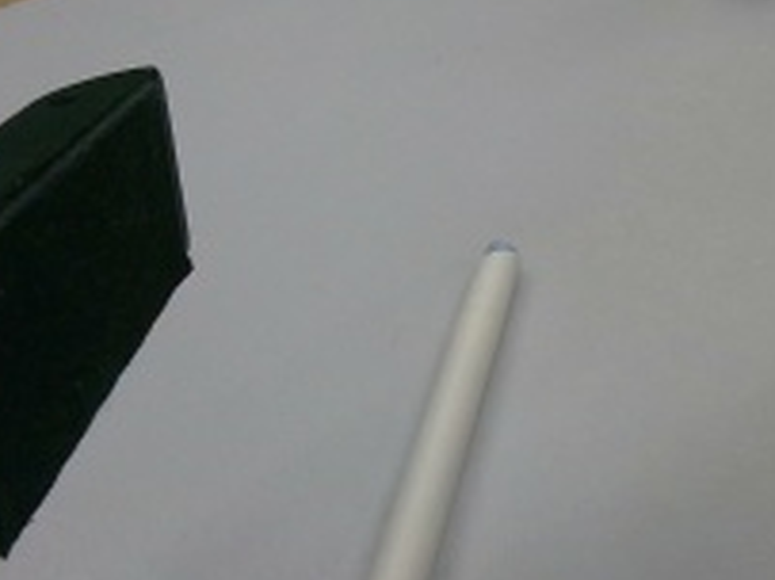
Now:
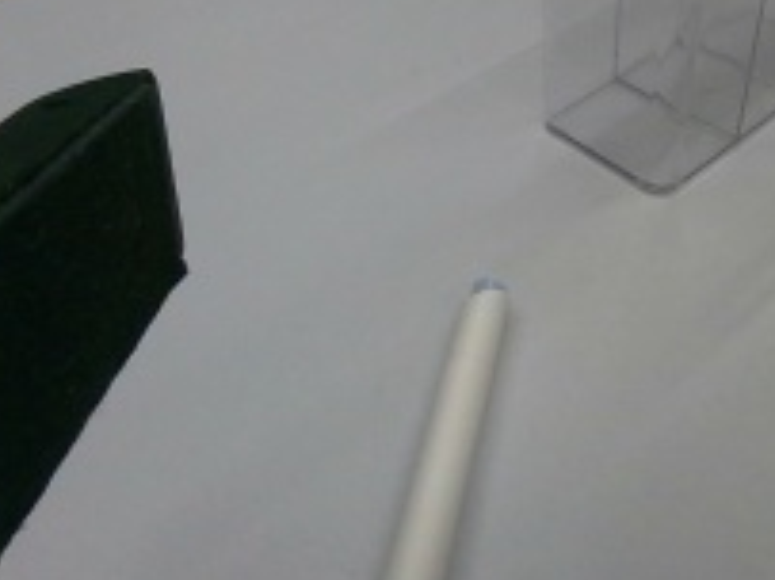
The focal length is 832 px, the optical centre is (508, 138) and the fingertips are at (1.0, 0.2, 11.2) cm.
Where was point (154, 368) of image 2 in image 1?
[166, 367]
